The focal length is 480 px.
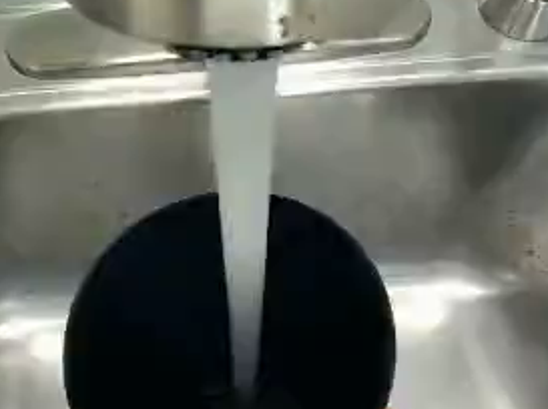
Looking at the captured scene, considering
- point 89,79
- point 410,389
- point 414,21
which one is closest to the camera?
point 89,79

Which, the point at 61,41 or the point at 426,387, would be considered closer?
the point at 61,41

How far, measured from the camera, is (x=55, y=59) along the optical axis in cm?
30.5

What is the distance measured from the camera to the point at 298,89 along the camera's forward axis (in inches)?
12.34

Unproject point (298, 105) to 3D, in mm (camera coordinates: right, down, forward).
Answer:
(14, -58, 319)

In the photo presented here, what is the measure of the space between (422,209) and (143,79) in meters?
0.238

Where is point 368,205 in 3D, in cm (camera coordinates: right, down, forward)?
(7.4, 0.3, 39.7)

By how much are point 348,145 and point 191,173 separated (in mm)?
109

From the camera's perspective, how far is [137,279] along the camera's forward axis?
12.8 centimetres

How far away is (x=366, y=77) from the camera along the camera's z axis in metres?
0.319

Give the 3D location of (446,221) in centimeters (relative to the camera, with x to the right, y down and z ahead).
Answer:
(14.5, 1.7, 42.4)

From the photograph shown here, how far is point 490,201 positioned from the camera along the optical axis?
40.3 cm

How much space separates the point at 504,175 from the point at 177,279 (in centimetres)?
31.8

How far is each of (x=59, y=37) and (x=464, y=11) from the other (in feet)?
0.850

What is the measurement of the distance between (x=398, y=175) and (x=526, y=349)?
0.639 feet

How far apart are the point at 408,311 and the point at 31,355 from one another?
1.132 ft

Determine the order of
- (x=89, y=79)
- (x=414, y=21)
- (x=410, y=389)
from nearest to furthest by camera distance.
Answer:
(x=89, y=79) < (x=414, y=21) < (x=410, y=389)

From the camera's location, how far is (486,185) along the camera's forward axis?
39.2 centimetres

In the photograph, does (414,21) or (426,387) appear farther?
(426,387)

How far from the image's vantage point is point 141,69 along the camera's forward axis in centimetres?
30.5

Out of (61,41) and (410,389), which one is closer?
(61,41)

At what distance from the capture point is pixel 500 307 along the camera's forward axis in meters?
0.441

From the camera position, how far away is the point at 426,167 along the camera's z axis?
375mm
